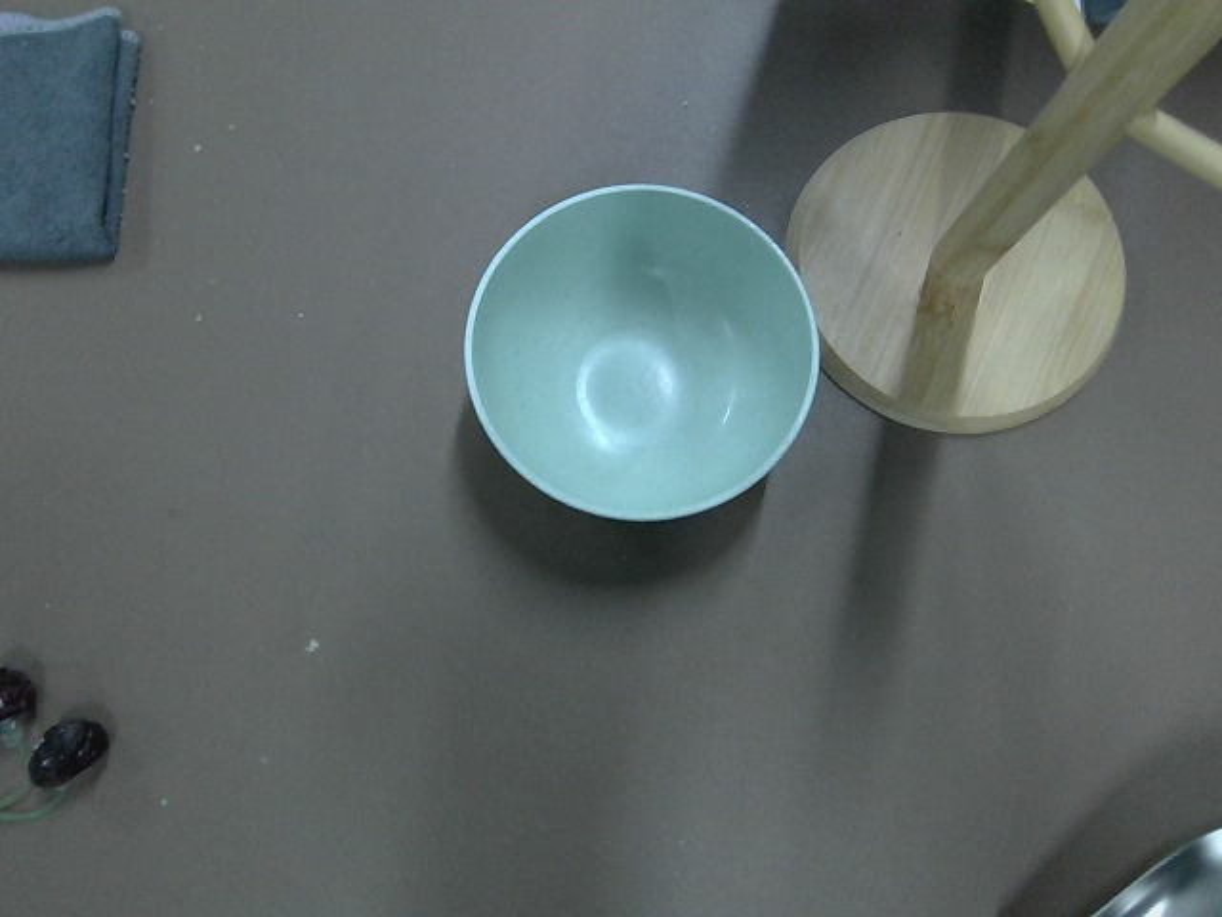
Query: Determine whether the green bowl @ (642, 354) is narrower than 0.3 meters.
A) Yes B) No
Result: A
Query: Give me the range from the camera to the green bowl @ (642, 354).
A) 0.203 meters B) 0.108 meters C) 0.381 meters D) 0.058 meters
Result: C
